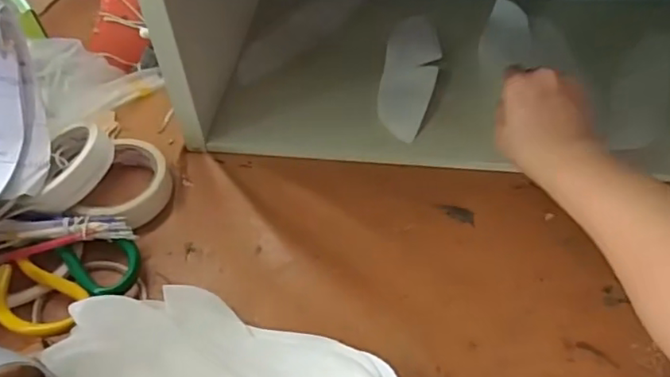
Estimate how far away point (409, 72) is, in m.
0.610
